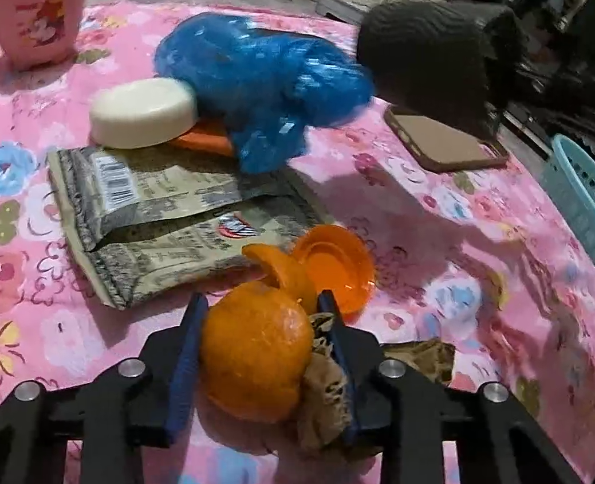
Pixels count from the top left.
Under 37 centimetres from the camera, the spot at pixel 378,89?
yep
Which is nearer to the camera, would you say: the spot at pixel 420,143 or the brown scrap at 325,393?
The brown scrap at 325,393, by the look of it.
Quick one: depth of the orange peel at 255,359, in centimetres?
I'd say 8.8 centimetres.
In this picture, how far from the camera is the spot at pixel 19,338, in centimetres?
Approximately 9.9 centimetres.
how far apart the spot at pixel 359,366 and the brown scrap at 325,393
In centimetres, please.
Best guess: 1.1 centimetres.
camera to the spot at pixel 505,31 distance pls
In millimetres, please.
About 127 millimetres.
